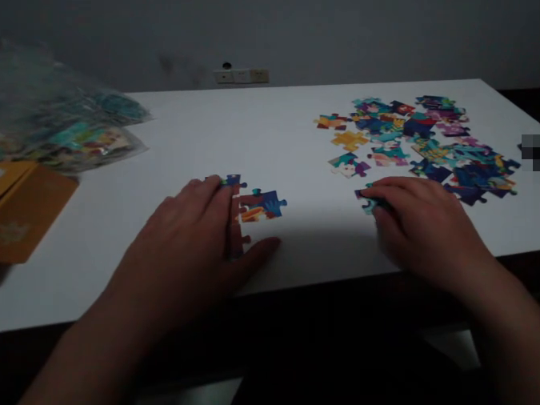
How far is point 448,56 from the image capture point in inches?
38.19

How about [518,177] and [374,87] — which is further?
[374,87]

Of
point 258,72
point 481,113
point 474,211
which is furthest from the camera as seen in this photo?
point 258,72

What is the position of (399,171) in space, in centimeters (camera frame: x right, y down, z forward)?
(17.9, -5.4, 31.2)

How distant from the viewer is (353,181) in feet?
1.028

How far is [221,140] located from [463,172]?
0.358 meters

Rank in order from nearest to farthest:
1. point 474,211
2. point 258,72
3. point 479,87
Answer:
1. point 474,211
2. point 479,87
3. point 258,72

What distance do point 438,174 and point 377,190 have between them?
0.120m

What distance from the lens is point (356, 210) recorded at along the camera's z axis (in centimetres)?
29.2

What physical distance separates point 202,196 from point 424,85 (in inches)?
19.56

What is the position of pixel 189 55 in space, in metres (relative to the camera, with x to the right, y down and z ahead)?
(-0.375, -0.889, 1.088)

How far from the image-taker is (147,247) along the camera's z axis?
9.95 inches

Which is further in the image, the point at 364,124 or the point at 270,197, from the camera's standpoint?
the point at 364,124

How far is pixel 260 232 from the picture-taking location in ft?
0.967

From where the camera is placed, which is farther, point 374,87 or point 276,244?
point 374,87

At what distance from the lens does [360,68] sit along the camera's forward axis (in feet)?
3.425

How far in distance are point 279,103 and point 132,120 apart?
23.5 centimetres

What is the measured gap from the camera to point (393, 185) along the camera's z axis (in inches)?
10.24

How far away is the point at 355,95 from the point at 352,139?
15.6 cm

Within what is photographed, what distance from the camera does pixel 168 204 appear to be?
0.992 feet

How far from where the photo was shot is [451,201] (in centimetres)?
23.6

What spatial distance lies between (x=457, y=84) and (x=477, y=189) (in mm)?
344

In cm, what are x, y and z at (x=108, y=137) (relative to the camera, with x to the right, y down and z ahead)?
(-20.7, -11.5, 35.6)
